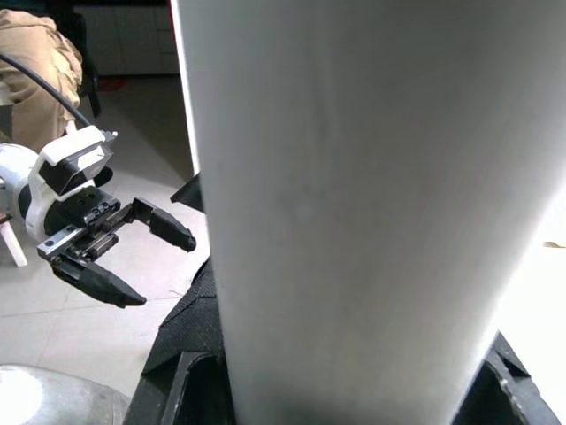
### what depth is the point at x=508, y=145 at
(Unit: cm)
around 6.1 cm

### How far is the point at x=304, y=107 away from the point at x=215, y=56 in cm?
around 1.9 cm

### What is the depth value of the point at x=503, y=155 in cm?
around 6.1 cm

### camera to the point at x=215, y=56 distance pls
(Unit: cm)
around 6.4 cm

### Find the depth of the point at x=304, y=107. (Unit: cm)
around 6.1 cm

